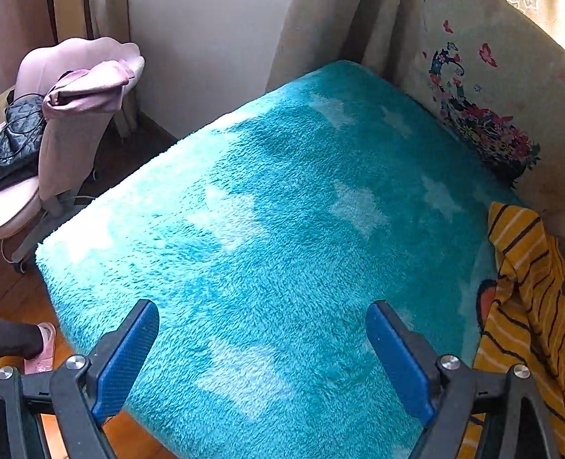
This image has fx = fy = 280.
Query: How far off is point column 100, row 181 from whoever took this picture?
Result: approximately 98.4 cm
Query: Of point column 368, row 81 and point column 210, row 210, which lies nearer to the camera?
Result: point column 210, row 210
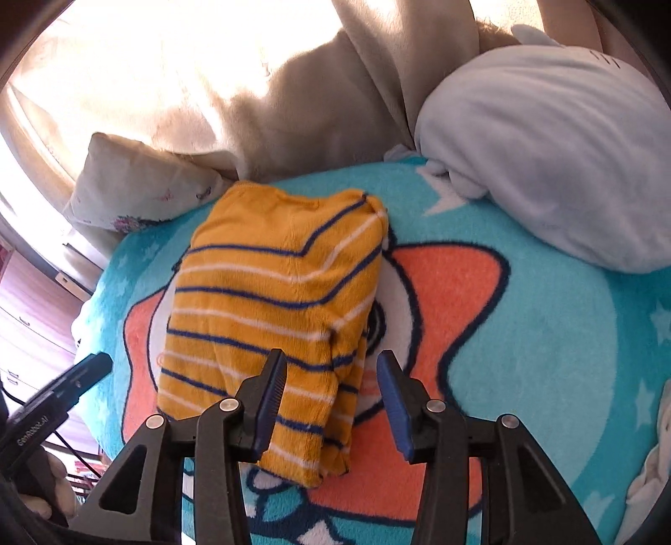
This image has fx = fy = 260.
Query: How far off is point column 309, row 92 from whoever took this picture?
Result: approximately 28.0 cm
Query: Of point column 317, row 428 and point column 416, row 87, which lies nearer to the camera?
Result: point column 317, row 428
